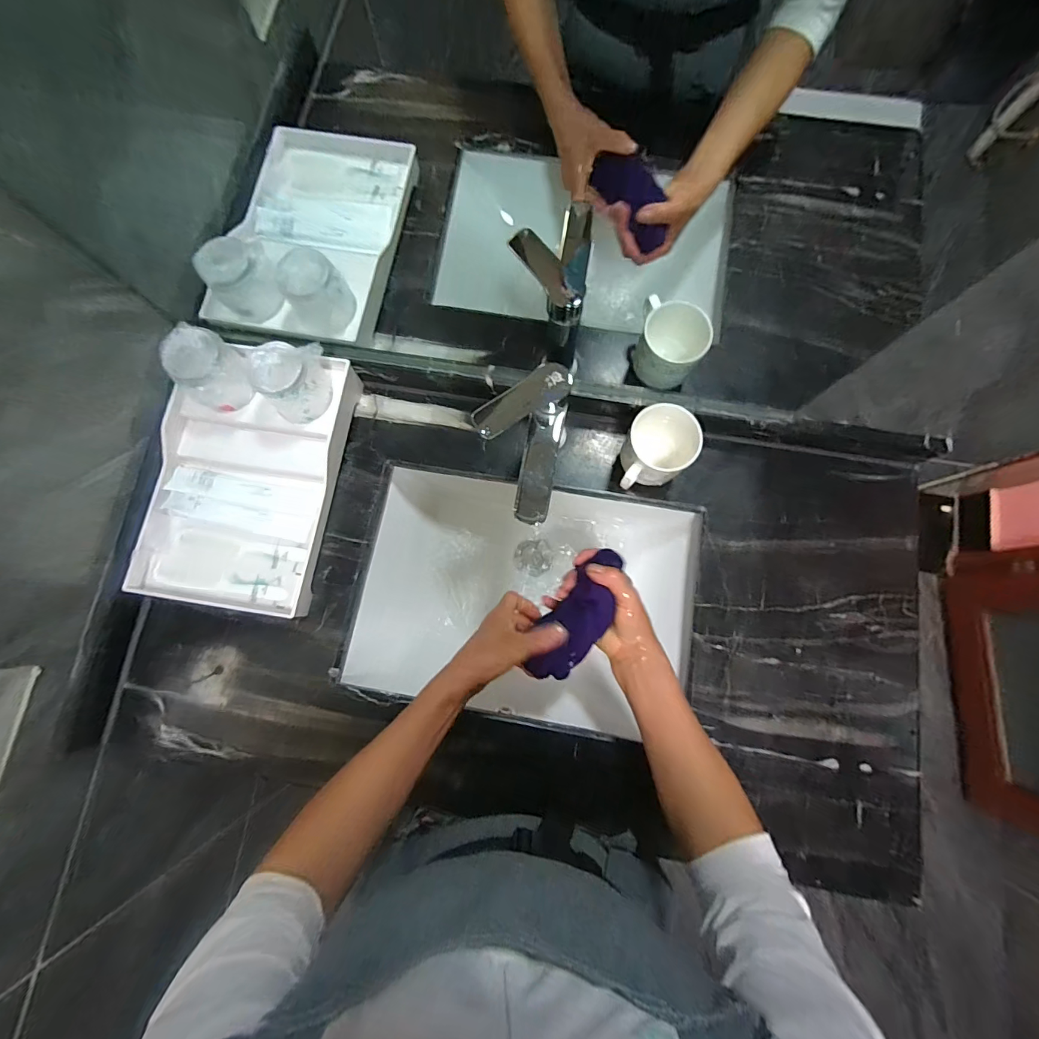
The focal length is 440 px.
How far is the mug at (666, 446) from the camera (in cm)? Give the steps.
Edge pixels: (659, 402), (659, 486)
Real size: about 10.3 cm
Apparent size = 486 - 402 = 84 px
Depth = focal length * real size / apparent size = 440 * 10.3 / 84 = 54.0 cm
